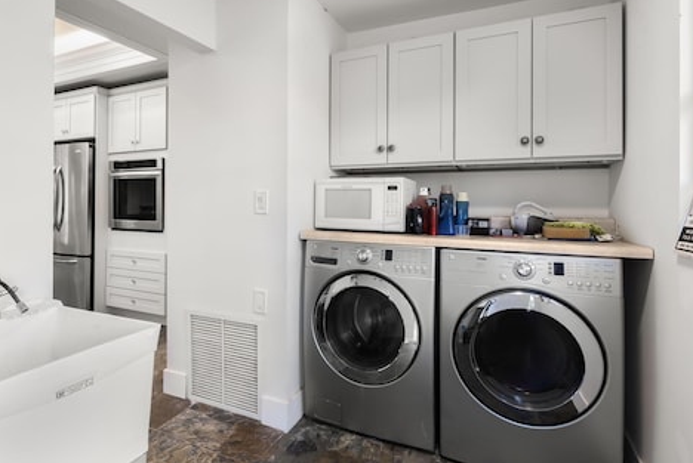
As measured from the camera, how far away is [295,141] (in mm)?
2096

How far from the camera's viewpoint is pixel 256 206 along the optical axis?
2107 mm

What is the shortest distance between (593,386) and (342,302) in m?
1.07

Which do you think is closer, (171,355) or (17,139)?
(17,139)

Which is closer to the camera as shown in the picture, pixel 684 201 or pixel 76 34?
pixel 684 201

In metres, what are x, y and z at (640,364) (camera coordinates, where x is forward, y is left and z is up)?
(1.84, -1.18, -0.53)

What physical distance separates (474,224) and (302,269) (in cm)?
99

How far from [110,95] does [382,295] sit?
316 centimetres

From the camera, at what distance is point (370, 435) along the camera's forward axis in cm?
208

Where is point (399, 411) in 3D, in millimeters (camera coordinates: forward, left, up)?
(2010, -232, -838)

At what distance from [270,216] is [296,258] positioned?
10.4 inches

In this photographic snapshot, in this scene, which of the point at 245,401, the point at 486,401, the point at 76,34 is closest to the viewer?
the point at 486,401

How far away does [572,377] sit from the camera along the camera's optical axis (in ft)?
5.83

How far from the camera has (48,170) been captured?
4.39ft

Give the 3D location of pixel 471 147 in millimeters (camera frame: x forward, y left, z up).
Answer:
(2266, -671, 470)

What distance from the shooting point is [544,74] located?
212cm

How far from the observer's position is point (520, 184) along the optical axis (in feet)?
8.29

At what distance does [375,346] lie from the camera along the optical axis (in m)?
2.10

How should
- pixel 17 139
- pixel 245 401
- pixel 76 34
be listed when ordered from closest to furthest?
pixel 17 139, pixel 245 401, pixel 76 34

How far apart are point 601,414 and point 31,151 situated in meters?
2.32

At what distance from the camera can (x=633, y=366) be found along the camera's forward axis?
194 cm

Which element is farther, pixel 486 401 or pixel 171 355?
pixel 171 355

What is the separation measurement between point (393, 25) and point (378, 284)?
5.91ft
